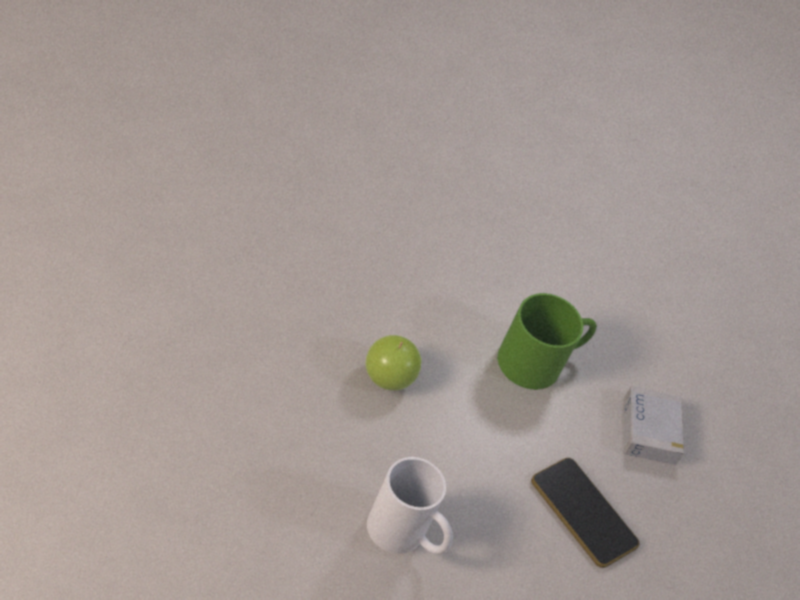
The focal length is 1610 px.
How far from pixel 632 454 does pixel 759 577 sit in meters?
0.216

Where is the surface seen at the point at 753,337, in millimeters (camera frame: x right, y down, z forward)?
(489, 52, 2222)

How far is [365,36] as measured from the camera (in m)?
2.411

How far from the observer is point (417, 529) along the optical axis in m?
1.833

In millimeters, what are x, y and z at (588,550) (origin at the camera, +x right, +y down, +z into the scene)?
(226, 301, 1929)

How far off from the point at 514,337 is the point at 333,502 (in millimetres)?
324

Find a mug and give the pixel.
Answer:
(404,520)

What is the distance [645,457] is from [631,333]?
0.202 m

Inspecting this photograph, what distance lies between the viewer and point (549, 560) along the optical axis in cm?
191.6

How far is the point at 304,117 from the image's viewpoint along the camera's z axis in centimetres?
227.4

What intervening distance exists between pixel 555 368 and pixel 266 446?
388 millimetres

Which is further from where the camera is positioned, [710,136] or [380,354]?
[710,136]

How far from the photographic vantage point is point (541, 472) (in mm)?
1982

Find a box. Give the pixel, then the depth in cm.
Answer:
(653, 425), 204.5 cm

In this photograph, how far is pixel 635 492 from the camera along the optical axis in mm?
2009

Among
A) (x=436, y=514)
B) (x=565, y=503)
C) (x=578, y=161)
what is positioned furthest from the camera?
(x=578, y=161)

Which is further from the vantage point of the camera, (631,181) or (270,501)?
(631,181)

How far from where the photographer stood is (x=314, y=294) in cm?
208.0

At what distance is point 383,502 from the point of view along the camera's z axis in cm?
182.2
